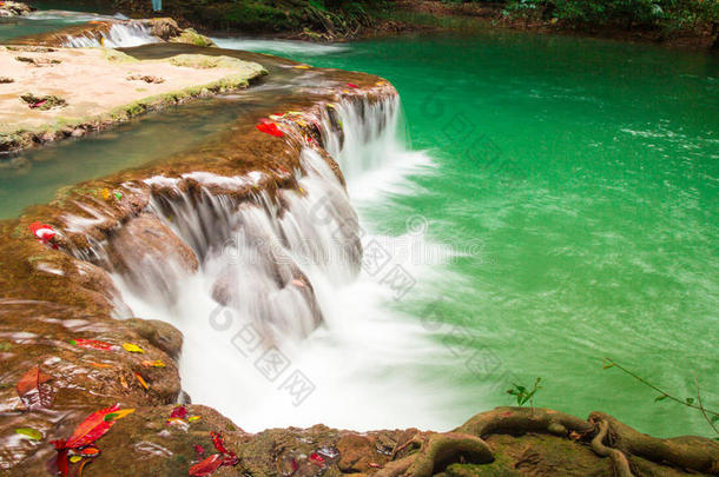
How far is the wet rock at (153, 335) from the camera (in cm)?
273.4
